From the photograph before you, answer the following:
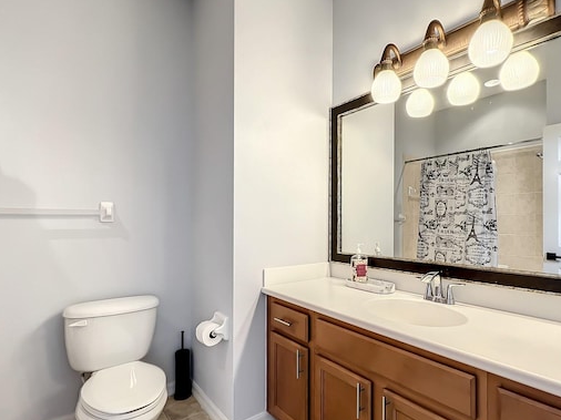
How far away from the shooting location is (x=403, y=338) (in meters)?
0.98

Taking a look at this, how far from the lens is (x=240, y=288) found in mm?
1665

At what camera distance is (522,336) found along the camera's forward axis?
3.02ft

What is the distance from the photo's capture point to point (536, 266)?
1.10m

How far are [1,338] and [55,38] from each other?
160 cm

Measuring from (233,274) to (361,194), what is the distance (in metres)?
0.88

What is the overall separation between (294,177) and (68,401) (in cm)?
177

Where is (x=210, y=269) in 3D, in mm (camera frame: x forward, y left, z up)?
(1911, 413, -362)

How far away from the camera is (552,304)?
104 centimetres

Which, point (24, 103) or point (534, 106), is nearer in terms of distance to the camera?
point (534, 106)

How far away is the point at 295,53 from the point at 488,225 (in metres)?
1.43

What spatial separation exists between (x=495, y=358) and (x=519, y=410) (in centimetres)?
12

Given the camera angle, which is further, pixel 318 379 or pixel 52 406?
pixel 52 406

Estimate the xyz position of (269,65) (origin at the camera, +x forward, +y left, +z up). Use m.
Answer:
(1.80, 0.05, 0.81)

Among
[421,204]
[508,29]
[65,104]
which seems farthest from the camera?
[65,104]

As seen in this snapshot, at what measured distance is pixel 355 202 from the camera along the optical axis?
1.90m

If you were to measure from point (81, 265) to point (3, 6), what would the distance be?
4.51ft

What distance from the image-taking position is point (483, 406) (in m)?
0.80

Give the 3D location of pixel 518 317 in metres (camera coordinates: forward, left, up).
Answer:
(1.10, -0.90, -0.41)

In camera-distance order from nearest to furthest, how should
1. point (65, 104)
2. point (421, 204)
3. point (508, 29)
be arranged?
point (508, 29), point (421, 204), point (65, 104)

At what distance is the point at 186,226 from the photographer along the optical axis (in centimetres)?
219

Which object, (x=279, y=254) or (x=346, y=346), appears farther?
(x=279, y=254)

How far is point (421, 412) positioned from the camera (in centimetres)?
94
